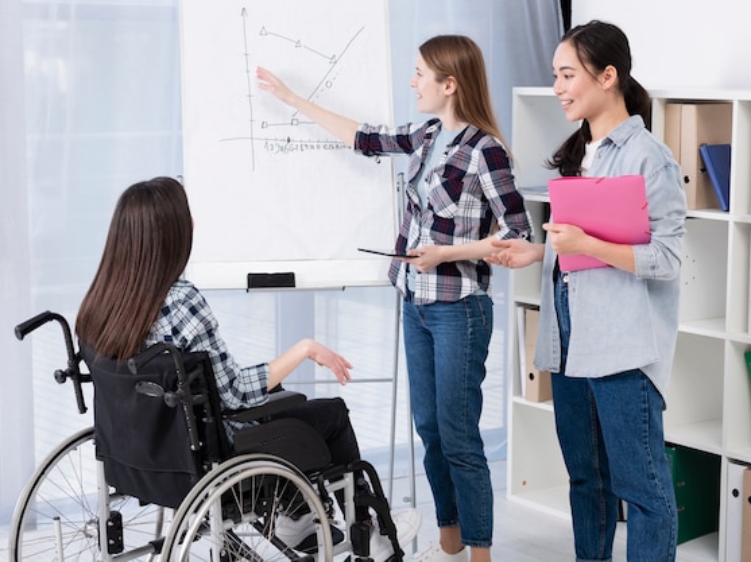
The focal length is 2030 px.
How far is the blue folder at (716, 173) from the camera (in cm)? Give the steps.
Opposite edges: (722, 144), (722, 211)
True size ≈ 17.8 cm
Apparent size = 211 - 144 = 67 px
Distance from the camera = focal length * true size / apparent size = 2030 * 17.8 / 67 = 539.3 cm
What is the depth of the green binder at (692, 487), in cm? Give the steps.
Opposite edges: (669, 443), (681, 544)
True size ≈ 29.1 cm
Apparent size = sqrt((681 - 669)^2 + (544 - 443)^2) = 102 px
Distance from the camera = focal length * true size / apparent size = 2030 * 29.1 / 102 = 579.1 cm
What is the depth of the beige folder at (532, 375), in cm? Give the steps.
Opposite edges: (536, 310), (536, 402)
True size ≈ 28.7 cm
Apparent size = 402 - 310 = 92 px
Distance from the camera = focal length * true size / apparent size = 2030 * 28.7 / 92 = 633.3 cm
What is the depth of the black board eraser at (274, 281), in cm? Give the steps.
Opposite edges: (246, 281), (295, 280)
True size ≈ 12.9 cm
Apparent size = sqrt((295 - 246)^2 + (281 - 280)^2) = 49 px
Distance from the camera = focal length * true size / apparent size = 2030 * 12.9 / 49 = 534.4 cm
